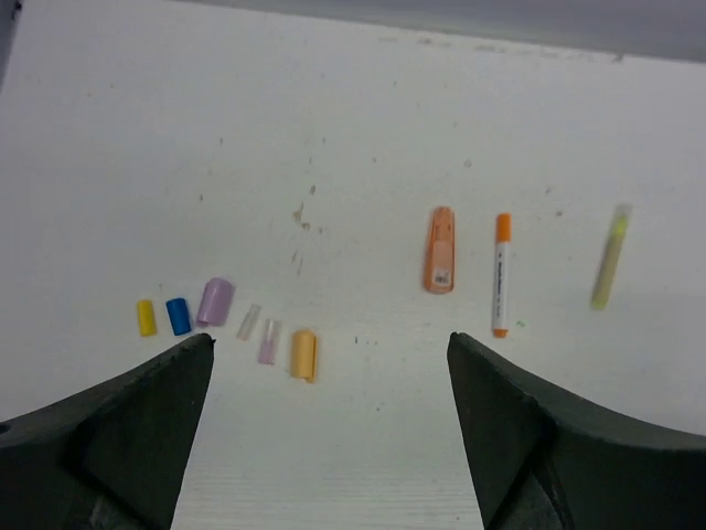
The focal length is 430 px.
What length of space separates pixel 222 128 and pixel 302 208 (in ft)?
0.38

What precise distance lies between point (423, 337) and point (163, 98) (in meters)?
0.35

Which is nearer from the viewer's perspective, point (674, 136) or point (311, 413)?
point (311, 413)

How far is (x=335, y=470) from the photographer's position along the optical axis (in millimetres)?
369

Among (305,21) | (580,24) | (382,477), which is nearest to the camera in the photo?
(382,477)

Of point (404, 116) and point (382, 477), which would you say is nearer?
point (382, 477)

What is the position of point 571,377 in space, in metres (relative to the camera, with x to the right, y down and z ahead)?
(0.203, 0.104, 0.408)

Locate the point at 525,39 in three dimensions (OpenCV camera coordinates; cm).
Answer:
(19.2, -26.5, 49.2)

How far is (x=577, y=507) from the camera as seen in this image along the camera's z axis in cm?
6.7

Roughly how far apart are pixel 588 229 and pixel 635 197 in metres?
0.07

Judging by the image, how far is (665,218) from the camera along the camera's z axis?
0.46 m

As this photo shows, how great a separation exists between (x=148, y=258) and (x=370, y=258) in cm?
20.5

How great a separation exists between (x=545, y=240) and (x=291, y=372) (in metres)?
0.28

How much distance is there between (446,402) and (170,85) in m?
0.41

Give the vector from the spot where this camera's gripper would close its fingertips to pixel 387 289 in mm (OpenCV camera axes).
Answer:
(35, -4, 260)

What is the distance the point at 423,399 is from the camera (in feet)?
1.28

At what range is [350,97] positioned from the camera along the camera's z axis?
1.479ft

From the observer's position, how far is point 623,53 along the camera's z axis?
0.50 meters

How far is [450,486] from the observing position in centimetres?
37.5

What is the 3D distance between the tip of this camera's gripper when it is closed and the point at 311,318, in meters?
0.25

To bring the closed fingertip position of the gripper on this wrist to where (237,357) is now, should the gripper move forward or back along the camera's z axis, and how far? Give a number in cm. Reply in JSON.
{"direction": "forward", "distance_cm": 23.3}

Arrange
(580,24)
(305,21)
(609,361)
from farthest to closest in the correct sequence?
(580,24) > (305,21) > (609,361)

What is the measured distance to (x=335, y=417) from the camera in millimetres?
378

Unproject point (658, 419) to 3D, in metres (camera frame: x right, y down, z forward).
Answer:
(0.286, 0.144, 0.408)

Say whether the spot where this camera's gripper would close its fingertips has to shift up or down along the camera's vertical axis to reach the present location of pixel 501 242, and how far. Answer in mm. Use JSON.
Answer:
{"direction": "up", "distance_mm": 50}

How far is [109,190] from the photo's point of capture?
0.40 meters

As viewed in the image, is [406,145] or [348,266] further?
[406,145]
